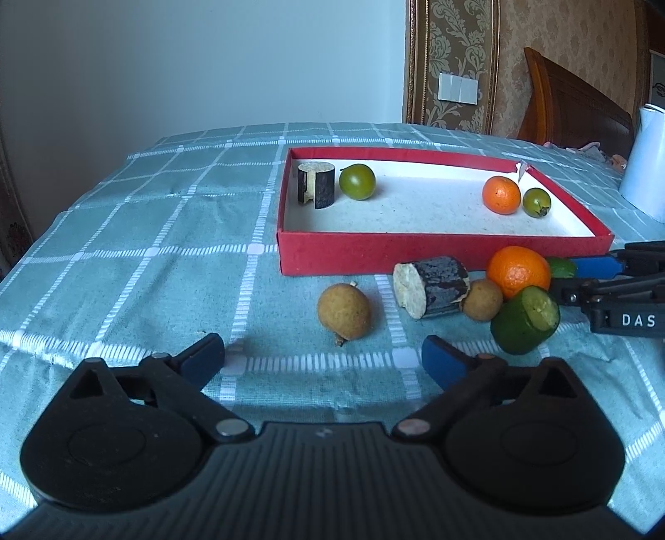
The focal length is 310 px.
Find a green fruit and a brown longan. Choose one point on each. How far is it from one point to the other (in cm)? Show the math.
Green fruit: at (358, 182), depth ≈ 26.9 cm
Brown longan: at (344, 310), depth ≈ 14.8 cm
Difference in the image plane ≈ 9.7 cm
Depth difference = 26.9 - 14.8 = 12.1 cm
Straight-line distance = sqrt(difference in the image plane^2 + depth difference^2) = sqrt(9.7^2 + 12.1^2) = 15.5 cm
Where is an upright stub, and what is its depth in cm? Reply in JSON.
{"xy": [316, 185], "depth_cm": 26.1}
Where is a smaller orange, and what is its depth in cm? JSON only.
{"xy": [501, 194], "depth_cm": 26.4}
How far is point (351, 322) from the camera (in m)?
0.147
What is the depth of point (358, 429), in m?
0.060
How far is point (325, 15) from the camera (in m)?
0.642
